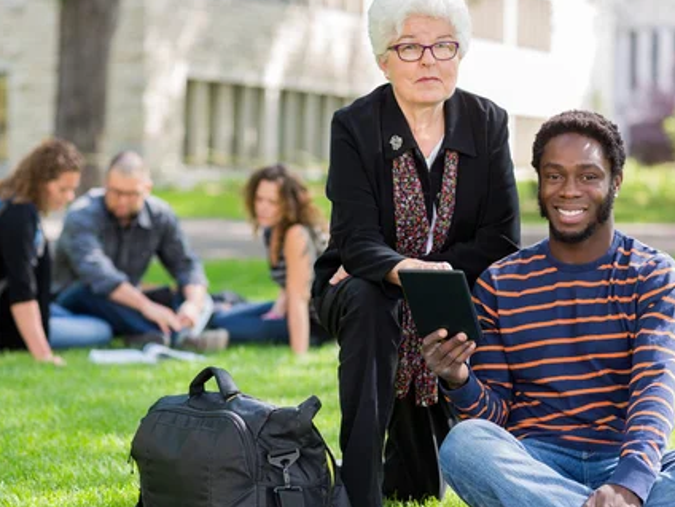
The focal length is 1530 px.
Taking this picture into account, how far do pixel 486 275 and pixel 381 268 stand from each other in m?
0.32

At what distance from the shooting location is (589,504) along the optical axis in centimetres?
405

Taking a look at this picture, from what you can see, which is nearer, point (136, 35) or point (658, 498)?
point (658, 498)

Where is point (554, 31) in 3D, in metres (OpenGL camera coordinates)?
(3.57, 3.65, -25.18)

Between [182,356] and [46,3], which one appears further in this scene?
[46,3]

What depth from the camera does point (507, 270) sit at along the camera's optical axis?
4594 millimetres

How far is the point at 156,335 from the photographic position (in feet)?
30.7

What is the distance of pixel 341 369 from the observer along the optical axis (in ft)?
15.4

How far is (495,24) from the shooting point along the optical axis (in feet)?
93.6

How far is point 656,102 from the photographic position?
61.8 metres

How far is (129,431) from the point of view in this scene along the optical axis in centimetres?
652

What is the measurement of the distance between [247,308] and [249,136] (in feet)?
84.7

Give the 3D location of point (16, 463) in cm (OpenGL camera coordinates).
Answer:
(-123, -80, -583)

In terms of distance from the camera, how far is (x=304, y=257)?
8.97 m

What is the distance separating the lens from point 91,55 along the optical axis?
16983 mm

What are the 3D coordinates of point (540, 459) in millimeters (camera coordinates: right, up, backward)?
(590, -600, -4441)

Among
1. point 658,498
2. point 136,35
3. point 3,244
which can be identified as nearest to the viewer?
point 658,498

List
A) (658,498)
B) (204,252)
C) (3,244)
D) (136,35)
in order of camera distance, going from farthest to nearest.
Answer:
1. (136,35)
2. (204,252)
3. (3,244)
4. (658,498)

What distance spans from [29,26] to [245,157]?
5.79m

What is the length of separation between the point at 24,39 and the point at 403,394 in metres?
28.8

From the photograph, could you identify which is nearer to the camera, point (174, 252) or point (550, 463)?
point (550, 463)

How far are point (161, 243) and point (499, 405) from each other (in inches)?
200

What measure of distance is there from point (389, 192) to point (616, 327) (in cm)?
88
